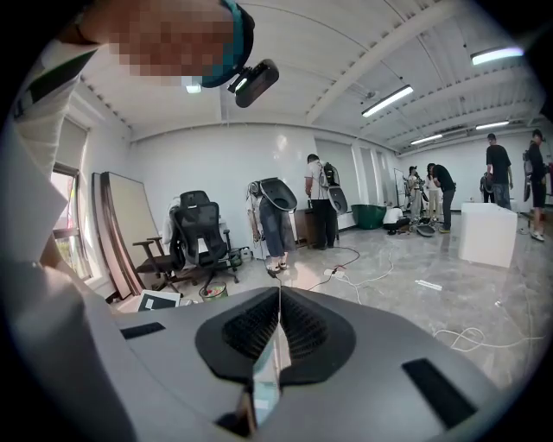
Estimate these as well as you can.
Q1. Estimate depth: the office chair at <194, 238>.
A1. roughly 4.2 ft

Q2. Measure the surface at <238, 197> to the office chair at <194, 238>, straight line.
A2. roughly 4.0 ft

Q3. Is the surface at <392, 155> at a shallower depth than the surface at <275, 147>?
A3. no

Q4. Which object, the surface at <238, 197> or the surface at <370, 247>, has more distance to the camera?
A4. the surface at <238, 197>

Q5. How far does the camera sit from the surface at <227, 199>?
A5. roughly 7.5 ft

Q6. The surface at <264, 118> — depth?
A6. roughly 7.5 ft

